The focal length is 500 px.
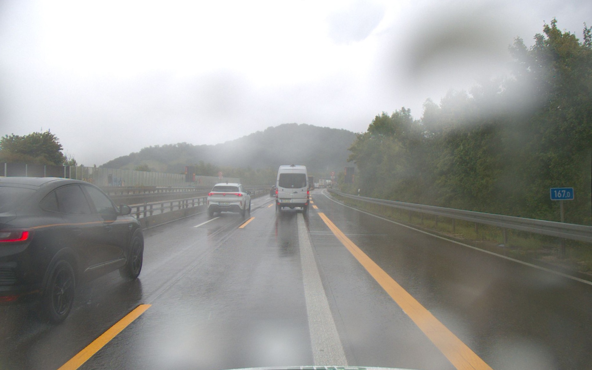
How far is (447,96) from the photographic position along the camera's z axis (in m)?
36.6

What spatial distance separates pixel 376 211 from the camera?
31605 millimetres

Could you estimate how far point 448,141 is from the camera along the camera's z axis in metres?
28.1

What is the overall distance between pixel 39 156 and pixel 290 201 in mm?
61444

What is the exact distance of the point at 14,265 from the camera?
434 centimetres

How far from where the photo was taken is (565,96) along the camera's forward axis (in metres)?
17.8

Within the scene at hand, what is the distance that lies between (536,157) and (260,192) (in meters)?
47.9

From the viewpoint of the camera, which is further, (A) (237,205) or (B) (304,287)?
(A) (237,205)

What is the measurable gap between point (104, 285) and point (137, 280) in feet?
3.13

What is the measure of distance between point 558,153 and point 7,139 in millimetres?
78399

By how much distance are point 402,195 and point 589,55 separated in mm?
24791

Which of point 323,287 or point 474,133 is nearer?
point 323,287

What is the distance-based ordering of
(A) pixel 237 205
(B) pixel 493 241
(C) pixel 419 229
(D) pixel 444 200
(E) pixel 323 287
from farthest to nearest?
(D) pixel 444 200 → (A) pixel 237 205 → (C) pixel 419 229 → (B) pixel 493 241 → (E) pixel 323 287

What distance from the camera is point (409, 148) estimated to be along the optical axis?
38.3 meters

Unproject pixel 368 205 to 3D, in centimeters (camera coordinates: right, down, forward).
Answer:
(508, 168, 3760)

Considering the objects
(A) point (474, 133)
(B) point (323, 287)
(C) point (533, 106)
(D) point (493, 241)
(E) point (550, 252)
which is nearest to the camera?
(B) point (323, 287)

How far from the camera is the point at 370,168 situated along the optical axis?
200 feet

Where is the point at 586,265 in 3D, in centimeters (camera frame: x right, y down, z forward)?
(591, 165, 1028)

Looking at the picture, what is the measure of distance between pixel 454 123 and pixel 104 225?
23000mm

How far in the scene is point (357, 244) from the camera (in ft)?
44.1

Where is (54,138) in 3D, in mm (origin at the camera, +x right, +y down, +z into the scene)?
(-38062, -6371, 77030)

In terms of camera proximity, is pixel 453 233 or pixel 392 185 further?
pixel 392 185

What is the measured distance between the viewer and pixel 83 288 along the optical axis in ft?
20.8
